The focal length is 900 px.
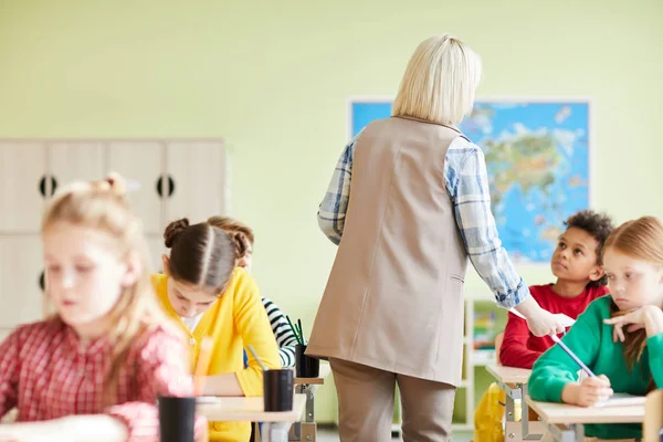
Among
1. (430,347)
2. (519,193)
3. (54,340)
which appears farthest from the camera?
(519,193)

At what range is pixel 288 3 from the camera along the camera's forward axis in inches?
230

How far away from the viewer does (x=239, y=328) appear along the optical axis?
262cm

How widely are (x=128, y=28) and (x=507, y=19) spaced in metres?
2.47

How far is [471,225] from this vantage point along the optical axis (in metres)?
2.34

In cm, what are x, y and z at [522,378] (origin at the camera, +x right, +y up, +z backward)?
(60, -50, -283)

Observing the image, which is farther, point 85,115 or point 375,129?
point 85,115

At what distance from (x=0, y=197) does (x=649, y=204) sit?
4115 millimetres

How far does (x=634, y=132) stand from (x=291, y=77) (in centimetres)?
226

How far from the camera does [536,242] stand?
19.0 feet

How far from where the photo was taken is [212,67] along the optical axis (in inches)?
230

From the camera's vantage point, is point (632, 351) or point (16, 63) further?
point (16, 63)

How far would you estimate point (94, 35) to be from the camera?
588 cm

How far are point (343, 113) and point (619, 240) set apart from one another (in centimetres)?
357

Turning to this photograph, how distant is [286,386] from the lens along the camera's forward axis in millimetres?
2107

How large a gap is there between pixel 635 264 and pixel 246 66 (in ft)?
12.7

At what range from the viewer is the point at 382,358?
2.32 metres

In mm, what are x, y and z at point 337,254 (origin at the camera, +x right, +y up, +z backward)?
(17, -92, -2445)

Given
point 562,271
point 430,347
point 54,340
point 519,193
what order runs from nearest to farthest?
1. point 54,340
2. point 430,347
3. point 562,271
4. point 519,193

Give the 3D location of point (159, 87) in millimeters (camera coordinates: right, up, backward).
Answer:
(-1120, 868, -5855)

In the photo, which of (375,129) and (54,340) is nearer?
(54,340)

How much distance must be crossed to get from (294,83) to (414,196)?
3609mm

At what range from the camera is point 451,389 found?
7.77 ft
